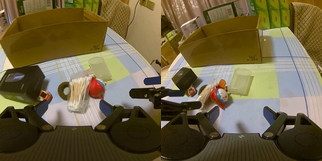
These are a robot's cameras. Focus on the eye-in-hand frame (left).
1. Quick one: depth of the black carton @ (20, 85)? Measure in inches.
6.4
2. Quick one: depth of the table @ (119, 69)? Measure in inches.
11.6
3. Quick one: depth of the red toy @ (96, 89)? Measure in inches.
7.9
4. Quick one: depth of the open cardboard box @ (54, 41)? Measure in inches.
9.3
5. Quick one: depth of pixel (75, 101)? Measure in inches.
7.4
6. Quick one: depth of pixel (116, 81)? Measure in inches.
10.4
